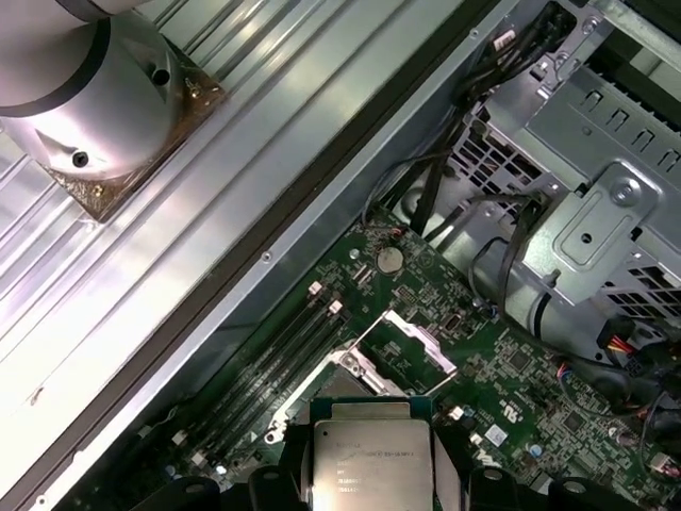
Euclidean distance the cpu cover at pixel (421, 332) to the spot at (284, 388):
11 centimetres
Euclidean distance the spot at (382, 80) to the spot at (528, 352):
26 centimetres
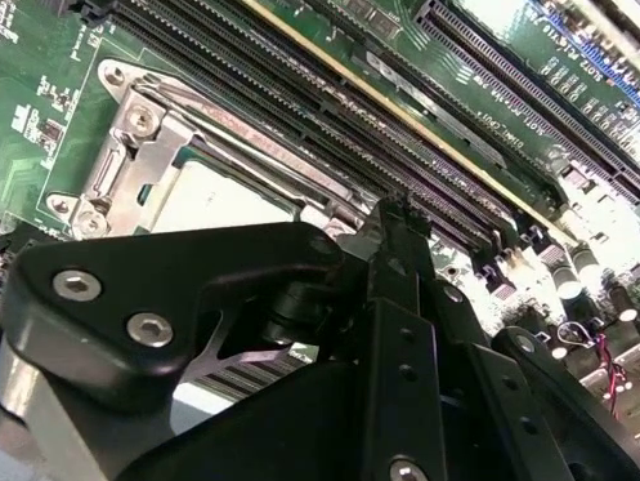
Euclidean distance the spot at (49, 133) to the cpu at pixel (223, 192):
6 centimetres
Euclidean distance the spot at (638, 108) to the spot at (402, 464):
13 centimetres
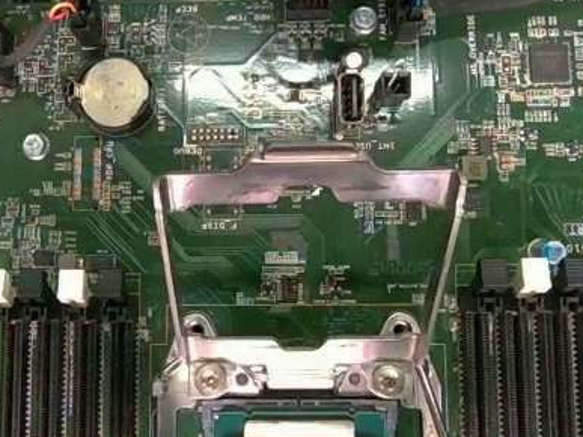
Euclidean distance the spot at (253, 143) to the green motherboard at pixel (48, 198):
6 centimetres
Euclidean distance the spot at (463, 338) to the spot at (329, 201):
5 centimetres
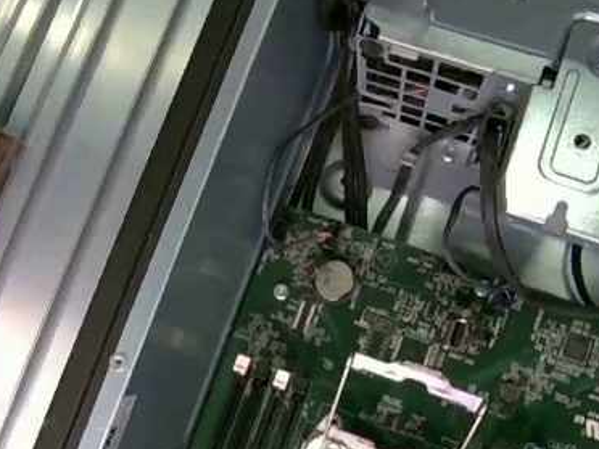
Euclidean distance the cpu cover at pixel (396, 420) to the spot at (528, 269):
10 centimetres
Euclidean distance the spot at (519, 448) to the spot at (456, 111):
16 centimetres
